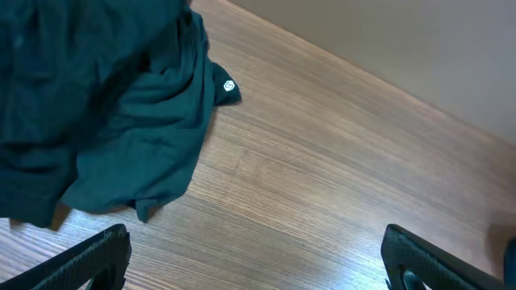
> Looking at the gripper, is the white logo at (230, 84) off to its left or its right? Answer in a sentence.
From the hand's current position, the white logo at (230, 84) is to the left.
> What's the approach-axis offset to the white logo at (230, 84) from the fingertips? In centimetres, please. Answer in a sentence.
Counting only the direction the gripper points, the white logo at (230, 84) is ahead of the jaw tips by 37.5cm.
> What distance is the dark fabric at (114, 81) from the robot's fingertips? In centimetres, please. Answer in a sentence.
Distance from the claw tips to the dark fabric at (114, 81) is estimated at 30.5cm.
